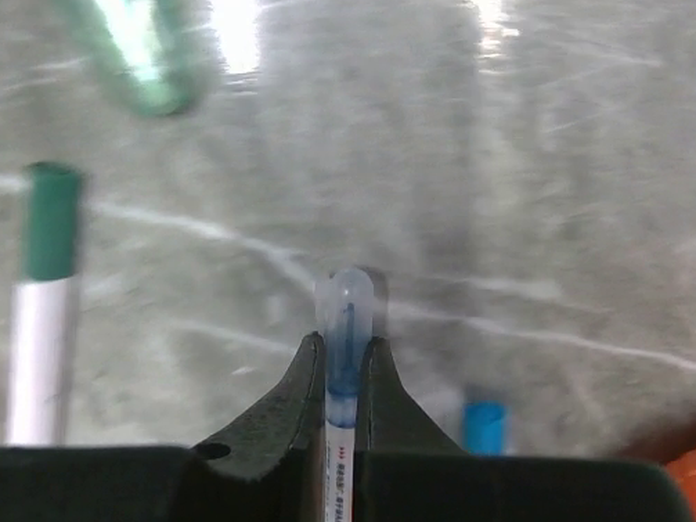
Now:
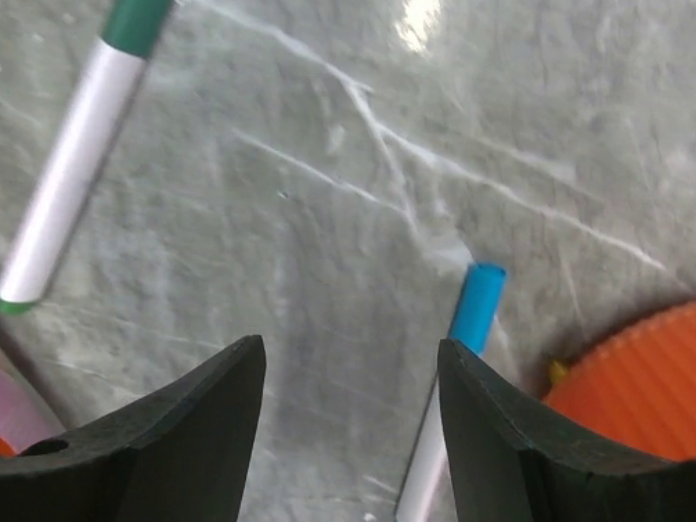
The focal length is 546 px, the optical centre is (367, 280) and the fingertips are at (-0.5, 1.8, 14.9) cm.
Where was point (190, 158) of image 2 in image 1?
[141, 353]
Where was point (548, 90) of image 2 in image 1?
[497, 208]
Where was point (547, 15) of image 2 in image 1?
[469, 130]
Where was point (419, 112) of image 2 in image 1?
[356, 263]
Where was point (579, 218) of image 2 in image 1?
[580, 335]
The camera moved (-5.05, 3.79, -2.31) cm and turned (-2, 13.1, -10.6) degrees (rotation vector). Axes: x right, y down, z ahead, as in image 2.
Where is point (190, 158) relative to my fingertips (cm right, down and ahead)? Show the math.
Same point in image 1: (141, 353)
Lens distortion: small
Corrected for the turn = (141, 353) rotated by (2, -13.1, 10.6) degrees = (-32, 281)
Parallax in x = -32 − 190 = -222 px
Pixels from centre = -32 − 367 = -399 px
Depth = (focal length × move right − pixels from centre × move ahead) / parallax = (546 × (-5.05) − (-399) × (-2.31)) / (-222) = (-2757.3 − 921.69) / (-222) = -3678.99 / (-222) = 16.6 cm
Right of the camera = (x − centre x) × depth / focal length = (190 − 367) × 16.6 / 546 = -5.4 cm
Down from the camera = (y − centre y) × depth / focal length = (158 − 280) × 16.6 / 546 = -3.7 cm
From the fingertips = (right, down, depth) − fingertips = (-5.4, -3.7, 16.6) − (-0.5, 1.8, 14.9) = (-4.9, -5.5, 1.7) cm
Is that point where the fingertips would close? no
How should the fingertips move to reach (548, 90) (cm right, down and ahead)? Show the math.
Same point in image 1: (497, 208)
Lens distortion: small
Corrected for the turn = (497, 208) rotated by (2, -13.1, 10.6) degrees = (383, 204)
Parallax in x = 383 − 548 = -165 px
Pixels from centre = 383 − 367 = 16 px
Depth = (focal length × move right − pixels from centre × move ahead) / parallax = (546 × (-5.05) − 16 × (-2.31)) / (-165) = (-2757.3 − (-36.96)) / (-165) = -2720.34 / (-165) = 16.5 cm
Right of the camera = (x − centre x) × depth / focal length = (548 − 367) × 16.5 / 546 = 5.5 cm
Down from the camera = (y − centre y) × depth / focal length = (90 − 280) × 16.5 / 546 = -5.7 cm
From the fingertips = (right, down, depth) − fingertips = (5.5, -5.7, 16.5) − (-0.5, 1.8, 14.9) = (6.0, -7.5, 1.6) cm
Is that point where the fingertips would close? no
